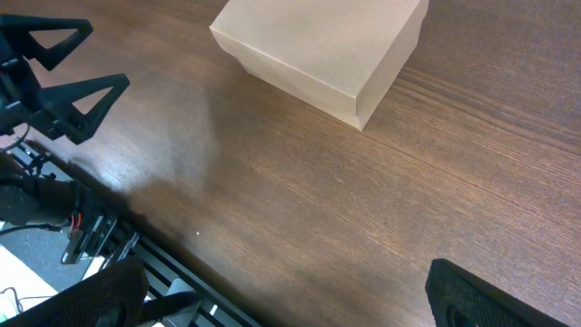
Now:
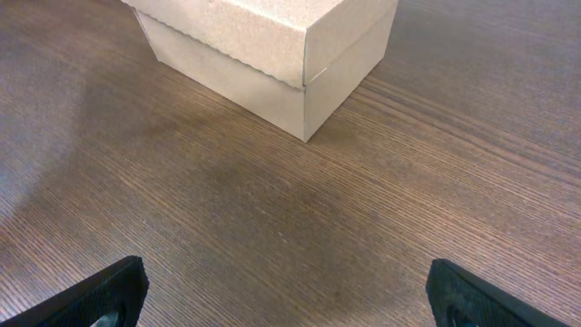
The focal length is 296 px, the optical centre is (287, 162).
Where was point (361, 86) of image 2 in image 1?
[398, 77]
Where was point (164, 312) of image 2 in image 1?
[297, 237]
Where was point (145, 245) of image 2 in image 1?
[278, 205]
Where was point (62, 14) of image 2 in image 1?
[166, 38]
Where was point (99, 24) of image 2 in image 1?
[195, 43]
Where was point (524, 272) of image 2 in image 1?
[498, 205]
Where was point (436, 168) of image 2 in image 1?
[450, 141]
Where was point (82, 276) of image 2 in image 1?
[252, 223]
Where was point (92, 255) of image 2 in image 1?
[253, 212]
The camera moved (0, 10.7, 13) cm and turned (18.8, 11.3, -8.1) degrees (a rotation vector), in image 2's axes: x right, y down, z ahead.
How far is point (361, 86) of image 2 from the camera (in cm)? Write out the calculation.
Match in image 1: (398, 77)
Lens distortion: small
Without the rotation = (398, 77) rotated by (-18.8, -11.3, 8.1) degrees = (336, 189)
Disparity in y = 189 − 86 = 103 px
Pixels from centre = 189 − 162 = 27 px
Depth = (focal length × move down − pixels from centre × move ahead) / disparity = (296 × 10.7 − 27 × 13) / 103 = (3167.2 − 351) / 103 = 2816.2 / 103 = 27.3 cm
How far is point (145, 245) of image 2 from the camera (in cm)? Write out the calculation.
Match in image 1: (278, 205)
Lens distortion: small
Without the rotation = (278, 205) rotated by (-18.8, -11.3, 8.1) degrees = (199, 310)
Disparity in y = 310 − 245 = 65 px
Pixels from centre = 310 − 162 = 148 px
Depth = (focal length × move down − pixels from centre × move ahead) / disparity = (296 × 10.7 − 148 × 13) / 65 = (3167.2 − 1924) / 65 = 1243.2 / 65 = 19.1 cm
